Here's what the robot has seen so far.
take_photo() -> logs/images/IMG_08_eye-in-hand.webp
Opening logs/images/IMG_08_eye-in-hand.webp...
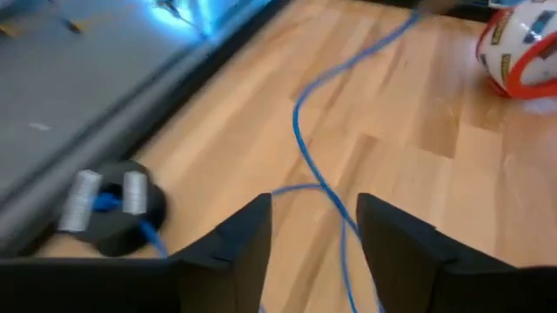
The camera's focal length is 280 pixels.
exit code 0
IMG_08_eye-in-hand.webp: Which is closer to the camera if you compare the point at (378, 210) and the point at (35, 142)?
point at (378, 210)
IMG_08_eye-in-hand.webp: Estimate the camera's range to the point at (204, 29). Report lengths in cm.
203.4
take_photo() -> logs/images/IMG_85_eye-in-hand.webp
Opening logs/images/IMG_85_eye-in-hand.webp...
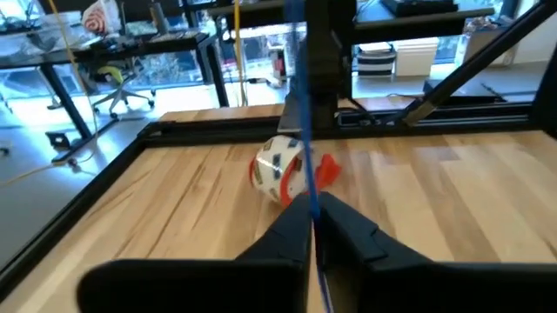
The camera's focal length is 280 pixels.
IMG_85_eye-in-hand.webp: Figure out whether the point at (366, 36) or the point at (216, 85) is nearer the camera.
point at (366, 36)
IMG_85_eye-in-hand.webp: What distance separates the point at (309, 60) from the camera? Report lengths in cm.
43.9
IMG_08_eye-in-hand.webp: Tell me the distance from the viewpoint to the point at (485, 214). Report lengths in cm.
22.3
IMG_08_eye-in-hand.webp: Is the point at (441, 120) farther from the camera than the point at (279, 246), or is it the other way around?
point at (441, 120)
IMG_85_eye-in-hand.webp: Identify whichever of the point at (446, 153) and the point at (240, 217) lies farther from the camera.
point at (446, 153)
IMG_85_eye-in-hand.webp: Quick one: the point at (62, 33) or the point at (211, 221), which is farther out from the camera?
point at (62, 33)
